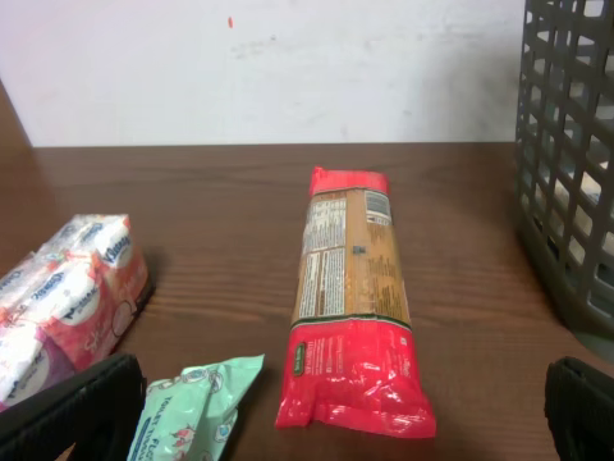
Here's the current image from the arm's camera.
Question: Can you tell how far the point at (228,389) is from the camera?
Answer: 0.239 m.

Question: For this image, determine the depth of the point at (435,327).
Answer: 0.309 m.

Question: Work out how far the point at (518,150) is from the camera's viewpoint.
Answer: 0.363 m.

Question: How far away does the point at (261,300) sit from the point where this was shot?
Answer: 0.353 m.

